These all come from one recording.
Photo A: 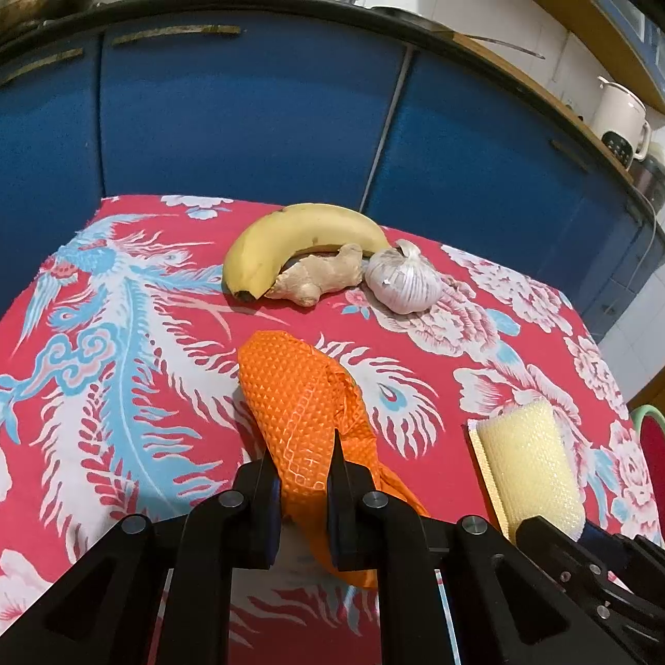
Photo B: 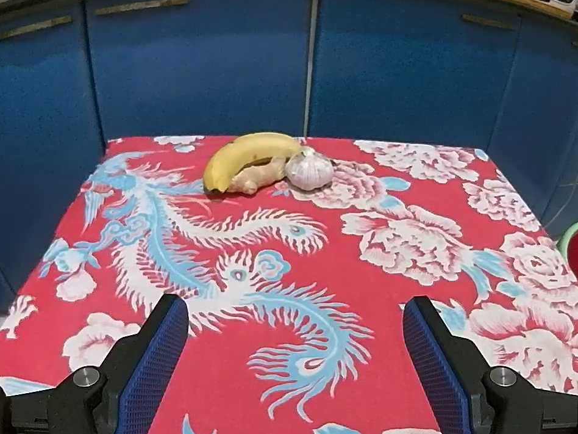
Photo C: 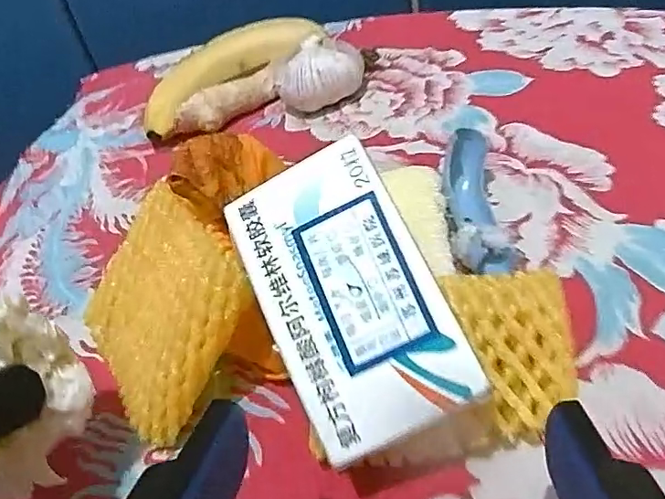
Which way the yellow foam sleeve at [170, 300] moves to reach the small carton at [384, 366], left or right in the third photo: right.
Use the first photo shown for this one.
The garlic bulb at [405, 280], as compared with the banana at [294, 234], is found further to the right in the image.
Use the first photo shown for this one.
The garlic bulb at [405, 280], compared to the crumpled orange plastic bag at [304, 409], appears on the right side in the image.
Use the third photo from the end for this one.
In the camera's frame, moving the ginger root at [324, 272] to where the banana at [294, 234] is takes 0.8 inches to the left, 1.2 inches up and 0.3 inches forward.
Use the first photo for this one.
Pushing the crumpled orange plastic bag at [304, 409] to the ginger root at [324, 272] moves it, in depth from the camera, farther
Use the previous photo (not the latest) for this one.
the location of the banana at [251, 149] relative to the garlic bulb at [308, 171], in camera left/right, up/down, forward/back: 2.7 inches to the left, 1.2 inches up and 1.4 inches forward
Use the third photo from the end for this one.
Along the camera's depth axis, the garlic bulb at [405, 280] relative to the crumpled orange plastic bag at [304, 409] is farther.
